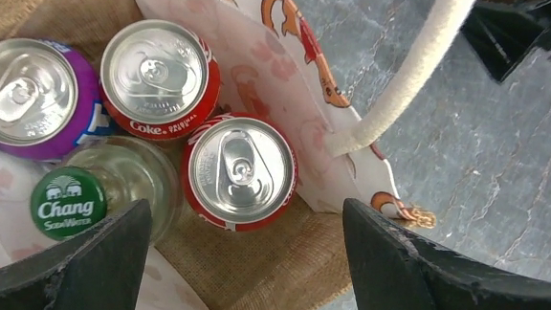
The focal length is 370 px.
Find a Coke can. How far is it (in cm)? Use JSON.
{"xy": [158, 72], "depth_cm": 18.7}
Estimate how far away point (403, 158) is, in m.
0.317
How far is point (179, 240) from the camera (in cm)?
29.2
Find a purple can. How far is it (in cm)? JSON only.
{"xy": [25, 91], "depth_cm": 18.3}
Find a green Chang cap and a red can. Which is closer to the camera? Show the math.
Green Chang cap: pixel (68, 202), depth ≈ 13.1 cm
Red can: pixel (237, 170), depth ≈ 18.7 cm
Depths: 13.1 < 18.7
Closer: green Chang cap
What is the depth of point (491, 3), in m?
0.238
